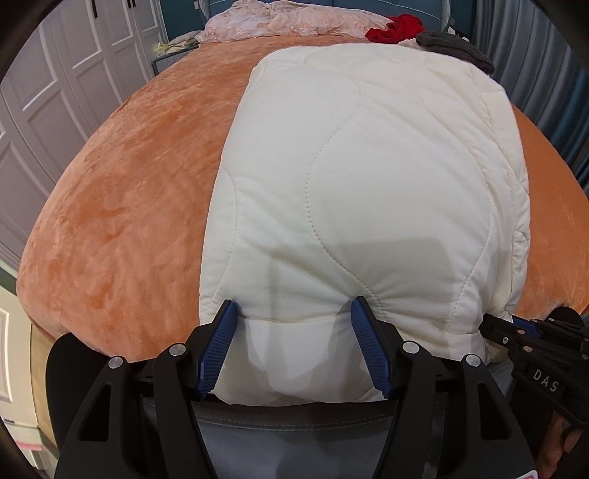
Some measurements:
pixel of the orange plush bed cover - 128,206
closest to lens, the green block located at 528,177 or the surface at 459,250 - Can't see any green block
